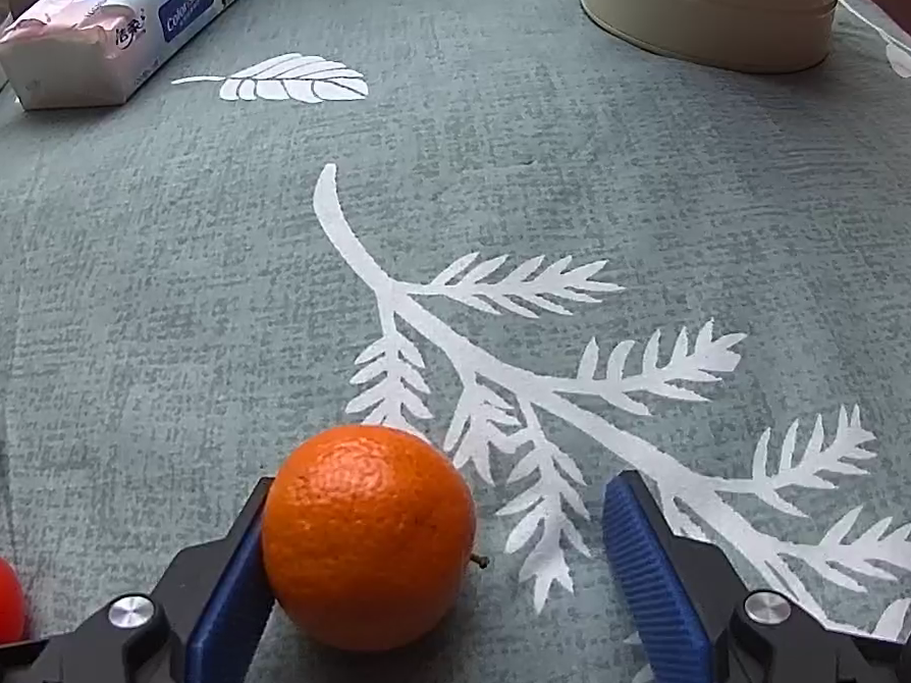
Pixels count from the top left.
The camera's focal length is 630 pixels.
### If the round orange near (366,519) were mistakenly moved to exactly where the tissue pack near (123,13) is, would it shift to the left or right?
left

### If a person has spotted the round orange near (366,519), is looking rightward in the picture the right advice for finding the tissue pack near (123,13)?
no

